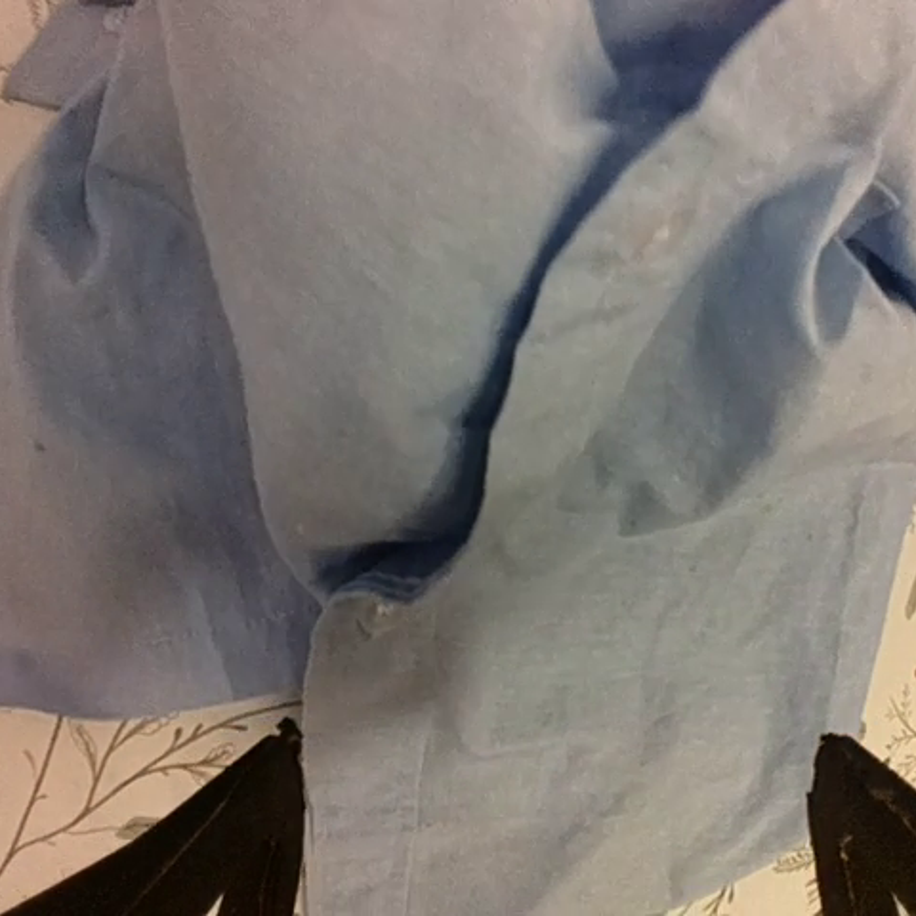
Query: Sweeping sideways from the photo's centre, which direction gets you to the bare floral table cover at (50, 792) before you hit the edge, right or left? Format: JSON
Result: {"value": "left"}
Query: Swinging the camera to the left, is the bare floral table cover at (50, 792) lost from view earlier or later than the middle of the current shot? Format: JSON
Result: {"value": "later"}
